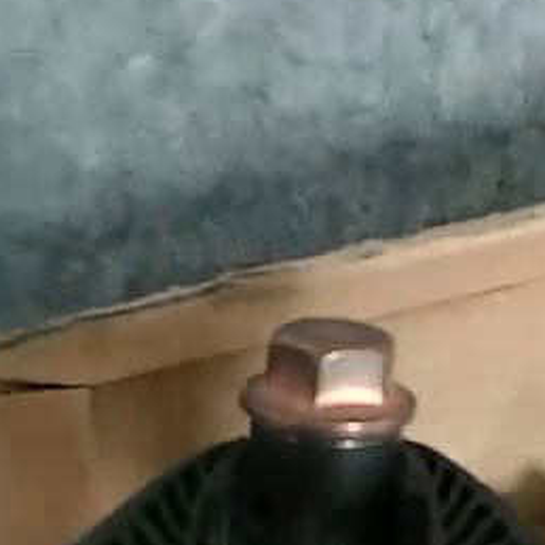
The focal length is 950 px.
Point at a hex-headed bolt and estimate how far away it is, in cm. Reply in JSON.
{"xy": [328, 383], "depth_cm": 10.9}
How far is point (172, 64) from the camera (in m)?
0.18
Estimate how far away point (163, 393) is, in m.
0.17
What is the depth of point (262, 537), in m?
0.11
